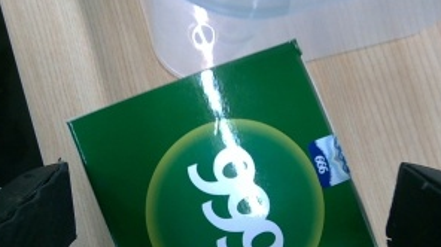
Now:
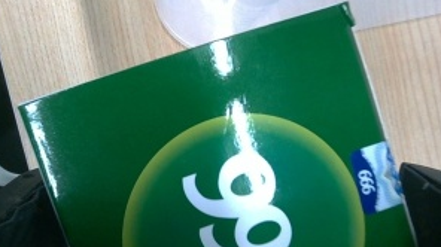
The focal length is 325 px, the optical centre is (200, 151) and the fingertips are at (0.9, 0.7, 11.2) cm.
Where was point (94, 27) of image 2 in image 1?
[103, 66]
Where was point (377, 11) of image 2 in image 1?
[333, 42]
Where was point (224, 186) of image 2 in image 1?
[217, 172]
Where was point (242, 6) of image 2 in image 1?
[222, 44]
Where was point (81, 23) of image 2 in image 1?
[92, 63]
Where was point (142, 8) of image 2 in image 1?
[142, 49]
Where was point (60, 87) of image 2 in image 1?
[77, 114]
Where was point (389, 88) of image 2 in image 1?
[348, 103]
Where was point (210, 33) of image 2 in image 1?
[198, 66]
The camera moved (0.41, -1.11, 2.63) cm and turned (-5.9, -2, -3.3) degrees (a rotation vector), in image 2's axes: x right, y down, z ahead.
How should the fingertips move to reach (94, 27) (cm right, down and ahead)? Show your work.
Same point in image 1: (103, 66)
Lens distortion: small
Corrected for the turn = (103, 66) rotated by (5.9, 2, 3.3) degrees = (118, 25)
Shift in x = 118 - 94 = 24 px
Pixels from centre = 118 - 200 = -82 px
Depth = (focal length * move right - pixels from centre * move ahead) / shift = (325 * 0.41 - (-82) * 2.63) / 24 = (133.25 - (-215.66)) / 24 = 348.91 / 24 = 14.5 cm
Right of the camera = (x - centre x) * depth / focal length = (94 - 200) * 14.5 / 325 = -4.7 cm
Down from the camera = (y - centre y) * depth / focal length = (27 - 151) * 14.5 / 325 = -5.5 cm
Offset = (right, down, depth) - fingertips = (-4.7, -5.5, 14.5) - (0.9, 0.7, 11.2) = (-5.6, -6.2, 3.3) cm
Would closing now pinch that exact spot? no
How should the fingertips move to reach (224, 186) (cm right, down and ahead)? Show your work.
Same point in image 1: (217, 172)
Lens distortion: small
Corrected for the turn = (217, 172) rotated by (5.9, 2, 3.3) degrees = (228, 140)
Shift in y = 140 - 186 = -46 px
Pixels from centre = 140 - 151 = -11 px
Depth = (focal length * move down - pixels from centre * move ahead) / shift = (325 * (-1.11) - (-11) * 2.63) / (-46) = (-360.75 - (-28.93)) / (-46) = -331.82 / (-46) = 7.2 cm
Right of the camera = (x - centre x) * depth / focal length = (224 - 200) * 7.2 / 325 = 0.5 cm
Down from the camera = (y - centre y) * depth / focal length = (186 - 151) * 7.2 / 325 = 0.8 cm
Offset = (right, down, depth) - fingertips = (0.5, 0.8, 7.2) - (0.9, 0.7, 11.2) = (-0.4, 0.1, -4.0) cm
Would closing now pinch that exact spot? maybe
